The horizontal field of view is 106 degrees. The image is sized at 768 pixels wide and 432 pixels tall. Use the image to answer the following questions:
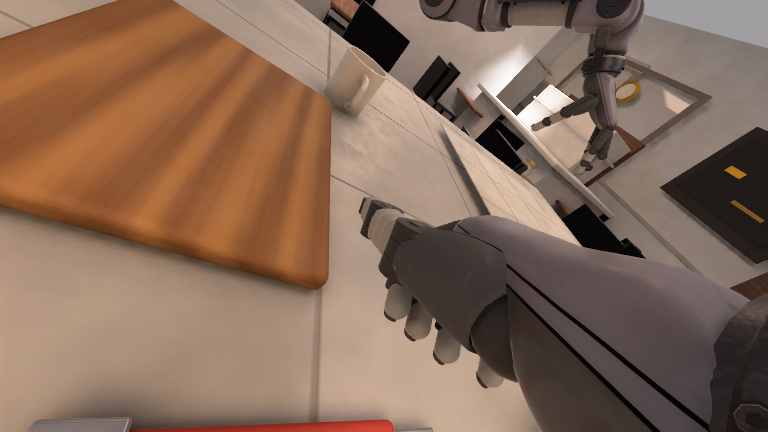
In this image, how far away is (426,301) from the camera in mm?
88

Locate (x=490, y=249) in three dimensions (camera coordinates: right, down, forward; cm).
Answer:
(3.0, 1.0, 8.3)

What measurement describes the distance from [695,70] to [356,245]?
6.142 meters

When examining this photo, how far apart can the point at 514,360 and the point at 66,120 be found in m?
0.281

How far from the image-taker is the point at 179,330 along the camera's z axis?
17.4cm

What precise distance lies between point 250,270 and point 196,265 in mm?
35

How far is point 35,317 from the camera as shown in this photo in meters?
0.141

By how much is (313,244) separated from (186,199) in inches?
3.88

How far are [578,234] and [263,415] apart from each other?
294.3 cm

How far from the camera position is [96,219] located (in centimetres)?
16.9

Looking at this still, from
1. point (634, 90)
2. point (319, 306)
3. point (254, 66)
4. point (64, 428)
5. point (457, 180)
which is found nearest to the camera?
point (64, 428)

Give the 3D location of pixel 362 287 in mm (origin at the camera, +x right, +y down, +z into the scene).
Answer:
(-21, 71, 290)

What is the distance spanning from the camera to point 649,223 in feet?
12.679

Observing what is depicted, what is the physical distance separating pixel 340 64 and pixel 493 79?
4607mm

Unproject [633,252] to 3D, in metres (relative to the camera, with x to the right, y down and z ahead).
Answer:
(2.658, 0.389, 3.118)

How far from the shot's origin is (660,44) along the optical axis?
15.100 feet

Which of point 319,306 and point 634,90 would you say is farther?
point 634,90

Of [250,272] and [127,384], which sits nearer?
[127,384]

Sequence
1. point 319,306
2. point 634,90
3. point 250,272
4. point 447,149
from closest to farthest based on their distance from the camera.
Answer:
point 250,272, point 319,306, point 447,149, point 634,90

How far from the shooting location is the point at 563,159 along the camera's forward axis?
3.463 metres

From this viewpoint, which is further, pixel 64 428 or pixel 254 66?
pixel 254 66

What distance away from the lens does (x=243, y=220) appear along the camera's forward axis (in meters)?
0.225

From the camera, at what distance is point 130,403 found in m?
0.142
